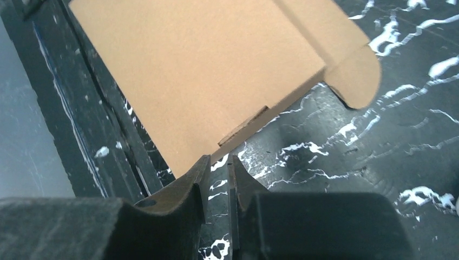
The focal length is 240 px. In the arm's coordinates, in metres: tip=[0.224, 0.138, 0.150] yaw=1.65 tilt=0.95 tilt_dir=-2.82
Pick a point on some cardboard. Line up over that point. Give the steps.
Cardboard: pixel (212, 62)
Where the gripper would land: (258, 151)
Gap right in the picture ≈ -0.031 m
Gap up in the picture ≈ 0.090 m
Picture right, in the arm's axes = (cos(yaw), sin(yaw)) = (cos(1.65), sin(1.65)) = (-0.079, 0.997)
Picture up, in the arm's axes = (-sin(yaw), cos(yaw)) = (-0.997, -0.079)
Move = gap right · picture right + gap up · picture up = -0.031 · (-0.079, 0.997) + 0.090 · (-0.997, -0.079) = (-0.087, -0.038) m
Target = tip + move = (0.224, 0.138) + (-0.087, -0.038) = (0.137, 0.100) m
Length of the move = √((-0.087)² + (-0.038)²) = 0.095 m
Lined up before moving (within 0.02 m)? 0.095 ≥ 0.02, so no
